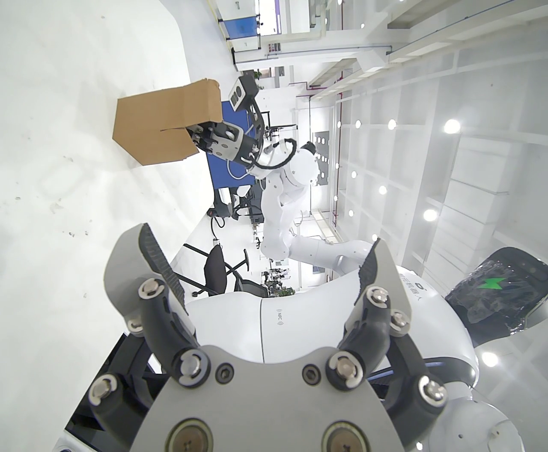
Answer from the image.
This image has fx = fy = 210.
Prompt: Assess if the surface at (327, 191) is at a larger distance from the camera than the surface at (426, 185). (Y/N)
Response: Y

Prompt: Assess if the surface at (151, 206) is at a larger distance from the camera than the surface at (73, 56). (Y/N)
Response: Y

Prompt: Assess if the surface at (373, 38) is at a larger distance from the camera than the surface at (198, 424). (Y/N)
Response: Y

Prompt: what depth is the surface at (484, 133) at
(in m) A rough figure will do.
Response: 2.9 m

